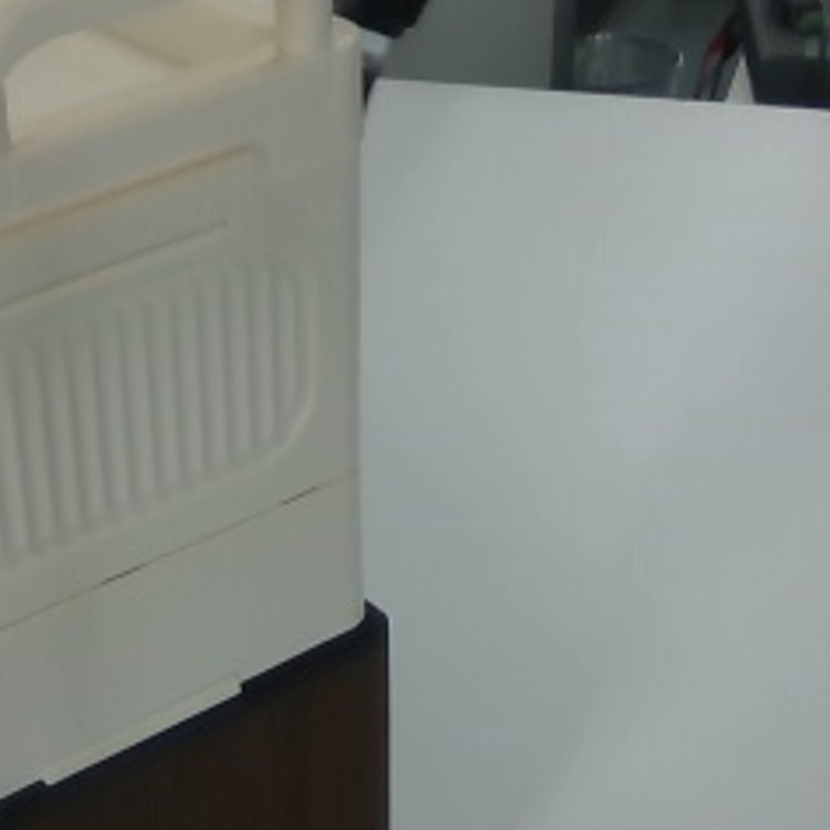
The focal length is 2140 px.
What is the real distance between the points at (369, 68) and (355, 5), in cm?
3.0
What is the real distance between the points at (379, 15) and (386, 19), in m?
0.003
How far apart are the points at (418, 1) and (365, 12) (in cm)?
2.3
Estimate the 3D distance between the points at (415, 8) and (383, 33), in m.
0.024
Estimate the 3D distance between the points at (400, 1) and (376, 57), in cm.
2.9
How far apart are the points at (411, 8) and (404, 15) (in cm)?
0.6
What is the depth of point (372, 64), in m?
0.852
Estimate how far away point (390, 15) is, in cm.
83.2
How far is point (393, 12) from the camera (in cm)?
83.1
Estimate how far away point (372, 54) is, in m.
0.851
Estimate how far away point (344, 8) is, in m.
0.850
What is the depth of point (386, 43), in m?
0.856
